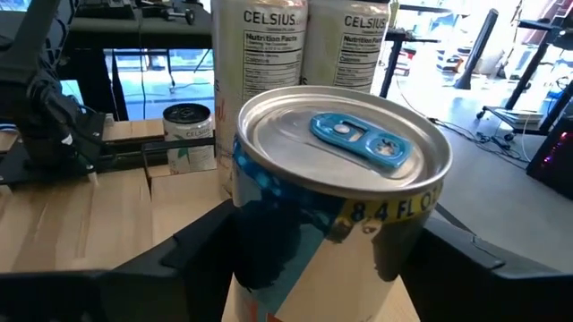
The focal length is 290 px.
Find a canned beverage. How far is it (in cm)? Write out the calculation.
Pixel: (340, 142)
Edges: (235, 203), (435, 203)
Span in pixels = 435 - 235 = 200 px
Physical span: about 5.1 cm
Distance from the camera = focal length * physical span / span in pixels = 290 * 5.1 / 200 = 7.4 cm
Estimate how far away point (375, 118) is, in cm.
9.2
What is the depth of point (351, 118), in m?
0.088
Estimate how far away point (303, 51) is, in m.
0.184
